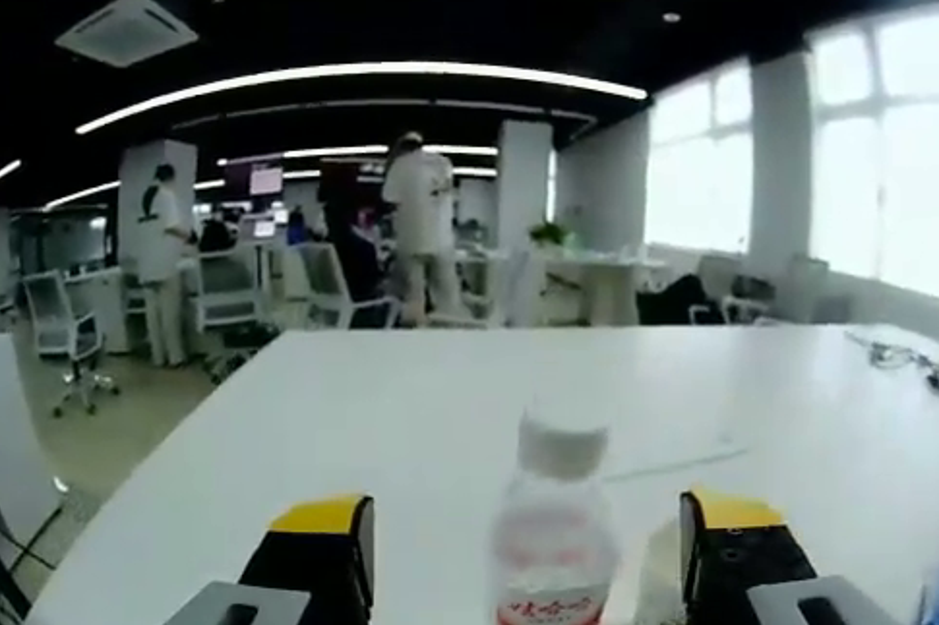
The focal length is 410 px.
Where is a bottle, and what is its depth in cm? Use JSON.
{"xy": [554, 548], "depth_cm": 13.5}
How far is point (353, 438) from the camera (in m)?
0.44
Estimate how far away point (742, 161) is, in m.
2.88
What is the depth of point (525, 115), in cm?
540.1
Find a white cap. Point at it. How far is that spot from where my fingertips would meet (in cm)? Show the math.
Where the fingertips would meet: at (507, 483), depth: about 12.4 cm
White cap: at (562, 446), depth: about 13.1 cm
Forward = object depth - fingertip depth = 13.1 - 12.4 = 0.7 cm
Right of the fingertips: about 1.8 cm
Down from the fingertips: about -1.1 cm
Total distance = sqrt(forward^2 + right^2 + down^2) = sqrt(0.7^2 + 1.8^2 + (-1.1)^2) = 2.2 cm
